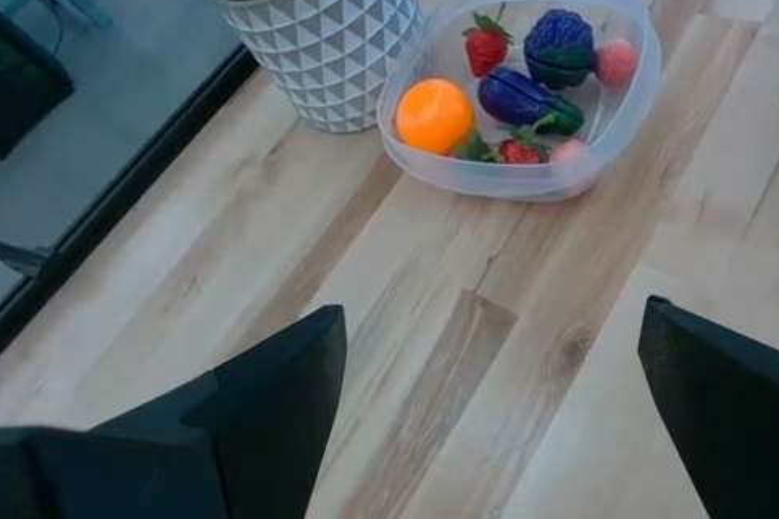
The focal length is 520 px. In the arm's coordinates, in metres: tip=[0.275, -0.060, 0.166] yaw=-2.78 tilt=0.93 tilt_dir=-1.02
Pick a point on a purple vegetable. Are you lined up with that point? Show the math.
Purple vegetable: at (520, 99)
Where the gripper would land if lowered straight down: (552, 462)
Error right in the image ≈ 0.007 m (measured in the arm's xy plane; from this camera angle, the point appears left of the landing spot)
Error up in the image ≈ 0.212 m
Image right, in the arm's axes = (cos(yaw), sin(yaw)) = (cos(-2.78), sin(-2.78)) = (-0.935, -0.354)
Image up, in the arm's axes = (-sin(yaw), cos(yaw)) = (0.354, -0.935)
Move = error right × image right + error up × image up = 0.007 × (-0.935, -0.354) + 0.212 × (0.354, -0.935) = (0.069, -0.201) m
Goal = tip + move = (0.275, -0.060) + (0.069, -0.201) = (0.344, -0.261) m
Distance to move = √(0.069² + (-0.201)²) = 0.213 m
Lined up (within 0.02 m)? 0.213 ≥ 0.02, so no
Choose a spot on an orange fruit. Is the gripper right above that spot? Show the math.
Orange fruit: at (436, 113)
Where the gripper would land if lowered straight down: (552, 462)
Error right in the image ≈ -0.047 m
Error up in the image ≈ 0.203 m
Image right, in the arm's axes = (cos(yaw), sin(yaw)) = (cos(-2.78), sin(-2.78)) = (-0.935, -0.354)
Image up, in the arm's axes = (-sin(yaw), cos(yaw)) = (0.354, -0.935)
Move = error right × image right + error up × image up = -0.047 × (-0.935, -0.354) + 0.203 × (0.354, -0.935) = (0.116, -0.173) m
Goal = tip + move = (0.275, -0.060) + (0.116, -0.173) = (0.391, -0.233) m
Distance to move = √(0.116² + (-0.173)²) = 0.208 m
Lined up (within 0.02 m)? 0.208 ≥ 0.02, so no
